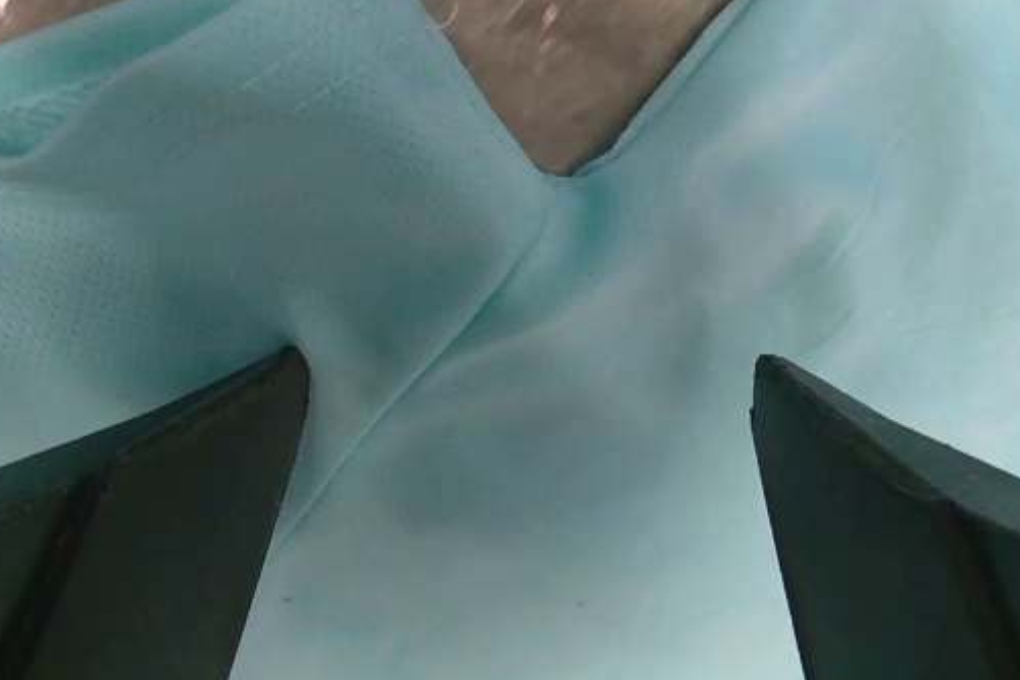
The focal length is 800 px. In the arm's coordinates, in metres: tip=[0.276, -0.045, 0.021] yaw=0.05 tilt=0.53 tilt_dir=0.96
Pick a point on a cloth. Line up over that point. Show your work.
Cloth: pixel (911, 180)
Going straight down, the gripper lands at: (498, 332)
Gap right in the image ≈ 0.094 m
Gap up in the image ≈ 0.023 m
Image right, in the arm's axes = (cos(yaw), sin(yaw)) = (cos(0.05), sin(0.05)) = (0.999, 0.050)
Image up, in the arm's axes = (-sin(yaw), cos(yaw)) = (-0.050, 0.999)
Move = gap right · image right + gap up · image up = 0.094 · (0.999, 0.050) + 0.023 · (-0.050, 0.999) = (0.093, 0.028) m
New position = tip + move = (0.276, -0.045) + (0.093, 0.028) = (0.369, -0.017) m
Length of the move = √(0.093² + 0.028²) = 0.097 m
Already lined up (within 0.02 m)? 0.097 ≥ 0.02, so no
